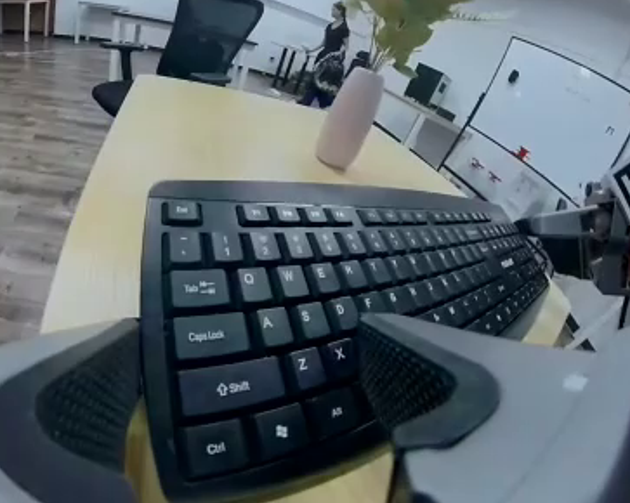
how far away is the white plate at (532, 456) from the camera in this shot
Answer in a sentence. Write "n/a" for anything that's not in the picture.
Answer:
n/a
At which pixel can you see the keyboard, and how far away, in meters? Write "n/a" for anything that's not in the picture.
Answer:
(344, 273), 0.15 metres
